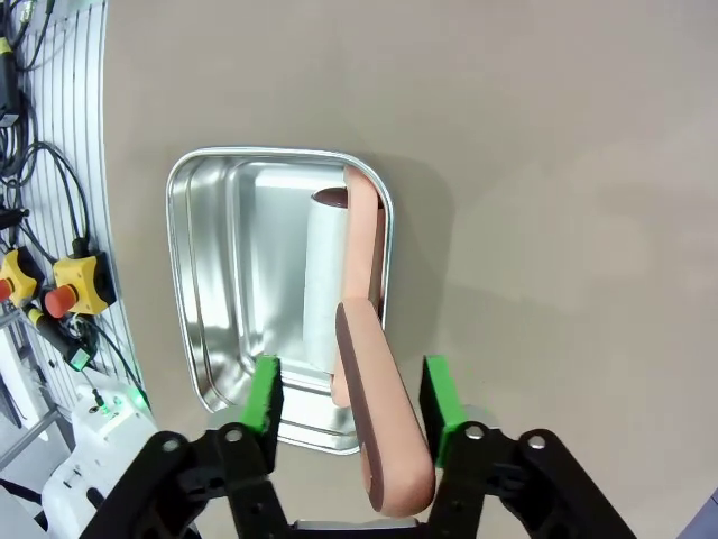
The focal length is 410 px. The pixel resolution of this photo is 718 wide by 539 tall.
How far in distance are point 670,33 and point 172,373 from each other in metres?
0.459

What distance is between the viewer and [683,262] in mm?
198

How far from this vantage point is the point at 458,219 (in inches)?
9.02

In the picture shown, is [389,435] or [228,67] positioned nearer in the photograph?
[389,435]

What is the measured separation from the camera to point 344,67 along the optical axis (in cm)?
21.3

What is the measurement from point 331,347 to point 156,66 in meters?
0.230

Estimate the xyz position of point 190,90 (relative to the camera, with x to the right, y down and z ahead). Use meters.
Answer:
(-0.116, -0.127, 0.240)

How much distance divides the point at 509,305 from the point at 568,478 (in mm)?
168

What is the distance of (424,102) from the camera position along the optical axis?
0.689 feet

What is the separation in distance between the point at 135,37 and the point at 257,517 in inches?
12.43

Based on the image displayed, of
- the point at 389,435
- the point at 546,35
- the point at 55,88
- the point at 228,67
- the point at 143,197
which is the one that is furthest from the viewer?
the point at 55,88

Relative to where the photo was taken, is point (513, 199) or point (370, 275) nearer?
point (370, 275)

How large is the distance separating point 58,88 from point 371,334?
1.959 ft

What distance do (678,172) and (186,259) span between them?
300 millimetres

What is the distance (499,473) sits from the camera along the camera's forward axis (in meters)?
0.093

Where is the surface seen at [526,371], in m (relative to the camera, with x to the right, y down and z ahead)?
(0.111, 0.063, 0.252)

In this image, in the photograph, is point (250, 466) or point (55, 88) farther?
point (55, 88)

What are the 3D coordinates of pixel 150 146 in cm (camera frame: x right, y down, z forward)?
(-15.4, -9.6, 26.2)

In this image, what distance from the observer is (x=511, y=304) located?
239mm

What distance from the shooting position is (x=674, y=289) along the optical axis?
0.674ft

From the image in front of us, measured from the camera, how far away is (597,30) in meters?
0.168

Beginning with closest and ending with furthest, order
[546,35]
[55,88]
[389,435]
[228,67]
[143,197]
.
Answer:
1. [389,435]
2. [546,35]
3. [228,67]
4. [143,197]
5. [55,88]

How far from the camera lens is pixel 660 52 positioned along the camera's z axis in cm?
16.0
